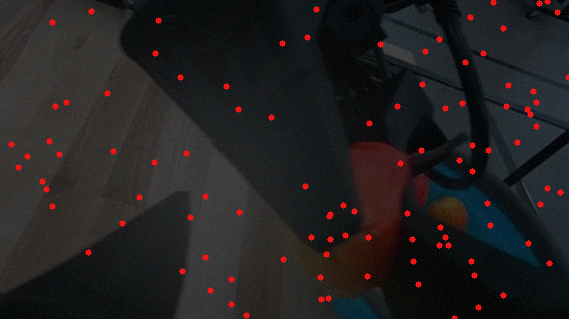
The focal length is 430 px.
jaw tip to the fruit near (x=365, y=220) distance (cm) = 2.5
